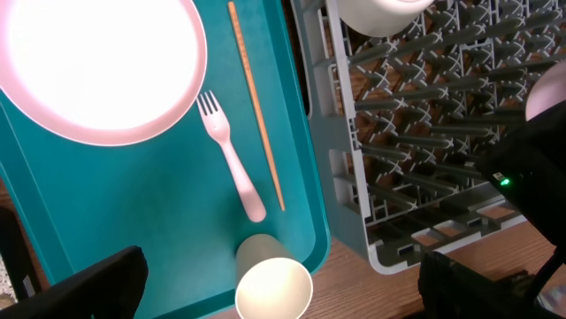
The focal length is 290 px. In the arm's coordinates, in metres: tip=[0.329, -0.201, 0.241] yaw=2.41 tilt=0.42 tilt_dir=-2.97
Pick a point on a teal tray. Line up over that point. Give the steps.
Teal tray: pixel (144, 194)
Going straight down, the gripper lands at: (226, 162)
Offset right in the image ≈ -0.087 m
Offset up in the image ≈ -0.034 m
Image right, in the arm's axes = (cos(yaw), sin(yaw)) = (cos(2.41), sin(2.41)) = (-0.744, 0.668)
Image up, in the arm's axes = (-sin(yaw), cos(yaw)) = (-0.668, -0.744)
Move = offset right * image right + offset up * image up = -0.087 * (-0.744, 0.668) + (-0.034) * (-0.668, -0.744) = (0.087, -0.033) m
Target = tip + move = (0.329, -0.201) + (0.087, -0.033) = (0.416, -0.234) m
Length of the move = sqrt(0.087^2 + (-0.033)^2) = 0.093 m
Lined up before the move (within 0.02 m)? 0.093 >= 0.02, so no
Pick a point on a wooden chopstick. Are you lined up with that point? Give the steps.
Wooden chopstick: pixel (244, 57)
Going straight down, the gripper lands at: (226, 162)
Offset right in the image ≈ 0.021 m
Offset up in the image ≈ 0.116 m
Image right, in the arm's axes = (cos(yaw), sin(yaw)) = (cos(2.41), sin(2.41)) = (-0.744, 0.668)
Image up, in the arm's axes = (-sin(yaw), cos(yaw)) = (-0.668, -0.744)
Move = offset right * image right + offset up * image up = 0.021 * (-0.744, 0.668) + 0.116 * (-0.668, -0.744) = (-0.093, -0.072) m
Target = tip + move = (0.329, -0.201) + (-0.093, -0.072) = (0.236, -0.273) m
Length of the move = sqrt((-0.093)^2 + (-0.072)^2) = 0.118 m
Lined up (within 0.02 m)? 0.118 >= 0.02, so no
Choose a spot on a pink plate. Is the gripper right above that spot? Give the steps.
Pink plate: pixel (103, 58)
Going straight down, the gripper lands at: (226, 162)
Offset right in the image ≈ -0.117 m
Offset up in the image ≈ 0.106 m
Image right, in the arm's axes = (cos(yaw), sin(yaw)) = (cos(2.41), sin(2.41)) = (-0.744, 0.668)
Image up, in the arm's axes = (-sin(yaw), cos(yaw)) = (-0.668, -0.744)
Move = offset right * image right + offset up * image up = -0.117 * (-0.744, 0.668) + 0.106 * (-0.668, -0.744) = (0.016, -0.157) m
Target = tip + move = (0.329, -0.201) + (0.016, -0.157) = (0.345, -0.358) m
Length of the move = sqrt(0.016^2 + (-0.157)^2) = 0.158 m
Lined up (within 0.02 m)? 0.158 >= 0.02, so no
